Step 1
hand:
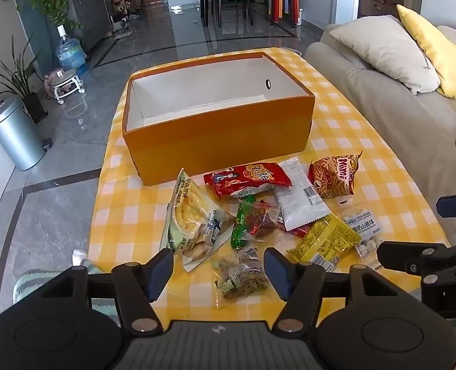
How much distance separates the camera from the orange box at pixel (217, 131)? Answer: 0.356 m.
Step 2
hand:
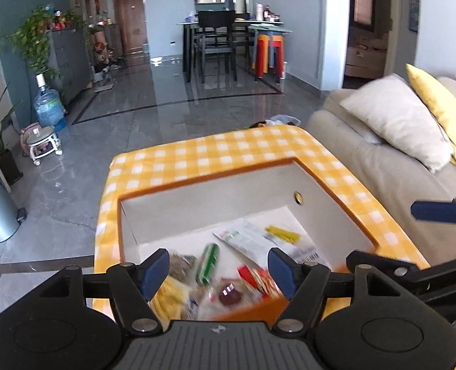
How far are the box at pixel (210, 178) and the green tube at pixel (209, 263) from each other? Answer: 0.124 m.
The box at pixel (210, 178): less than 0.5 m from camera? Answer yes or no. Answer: Yes.
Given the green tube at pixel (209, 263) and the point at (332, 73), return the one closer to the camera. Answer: The green tube at pixel (209, 263).
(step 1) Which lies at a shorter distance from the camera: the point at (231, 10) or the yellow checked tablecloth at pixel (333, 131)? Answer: The yellow checked tablecloth at pixel (333, 131).
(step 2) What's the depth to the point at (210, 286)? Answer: 0.317 m.
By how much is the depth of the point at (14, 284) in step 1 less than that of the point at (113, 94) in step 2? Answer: 1.948 m.
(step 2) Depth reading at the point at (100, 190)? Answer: 1.167 m.
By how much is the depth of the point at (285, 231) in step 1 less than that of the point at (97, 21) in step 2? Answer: 3.383 m.
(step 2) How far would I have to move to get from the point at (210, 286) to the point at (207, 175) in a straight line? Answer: 0.160 m.
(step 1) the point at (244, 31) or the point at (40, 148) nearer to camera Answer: The point at (40, 148).
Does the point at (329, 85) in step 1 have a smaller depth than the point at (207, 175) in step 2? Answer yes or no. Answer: No.
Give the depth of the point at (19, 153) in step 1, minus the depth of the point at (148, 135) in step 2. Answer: -0.646 m.
